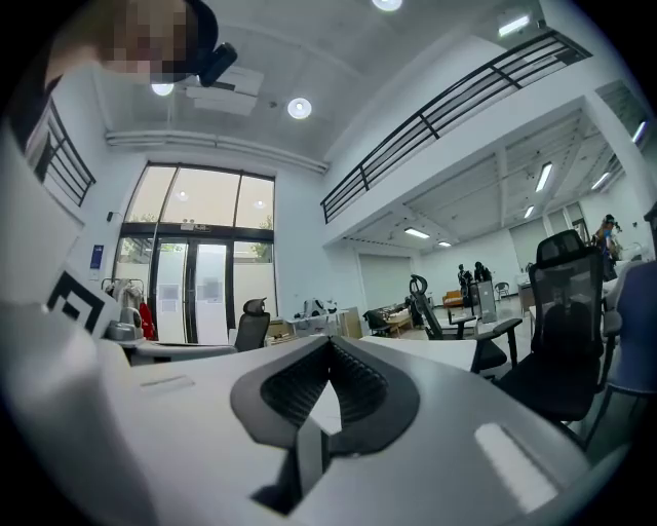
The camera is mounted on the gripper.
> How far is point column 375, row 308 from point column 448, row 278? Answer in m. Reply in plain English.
Roughly 3.17 metres in a straight line.
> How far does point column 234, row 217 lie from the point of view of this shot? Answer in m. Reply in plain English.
Approximately 3.06 metres.
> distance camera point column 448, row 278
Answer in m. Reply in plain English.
It's 4.88 metres away.
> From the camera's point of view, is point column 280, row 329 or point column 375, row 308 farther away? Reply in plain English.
That would be point column 375, row 308.
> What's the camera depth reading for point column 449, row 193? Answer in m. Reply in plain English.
Maybe 2.30 metres.
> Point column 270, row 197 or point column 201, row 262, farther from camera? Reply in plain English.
Point column 270, row 197.
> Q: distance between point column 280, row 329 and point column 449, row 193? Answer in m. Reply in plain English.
They're about 3.87 metres apart.
